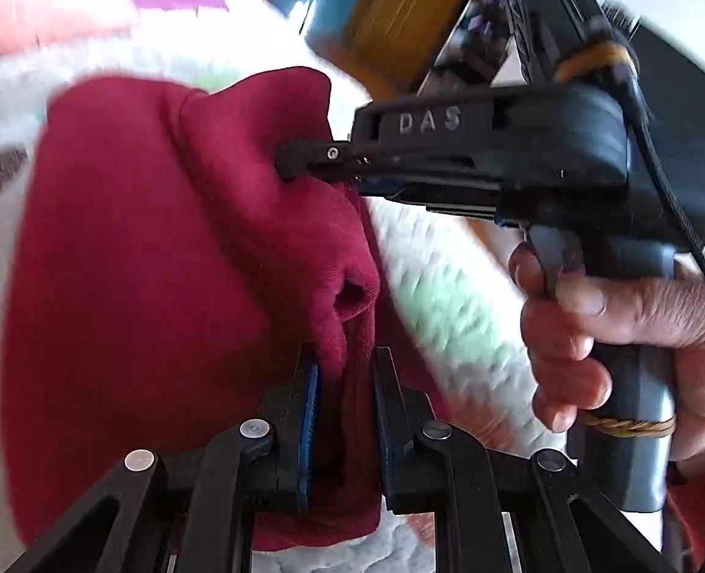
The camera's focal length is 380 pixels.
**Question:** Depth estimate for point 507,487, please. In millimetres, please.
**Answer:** Around 67 mm.

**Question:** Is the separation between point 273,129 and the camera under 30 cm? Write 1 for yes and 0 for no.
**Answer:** 1

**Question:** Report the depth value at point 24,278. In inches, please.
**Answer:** Somewhere near 4.5 in.

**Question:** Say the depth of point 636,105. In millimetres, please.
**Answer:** Roughly 67 mm from the viewpoint.

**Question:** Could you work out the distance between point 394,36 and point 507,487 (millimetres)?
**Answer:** 2845 mm or so.

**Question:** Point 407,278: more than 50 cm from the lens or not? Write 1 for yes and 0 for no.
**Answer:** 0

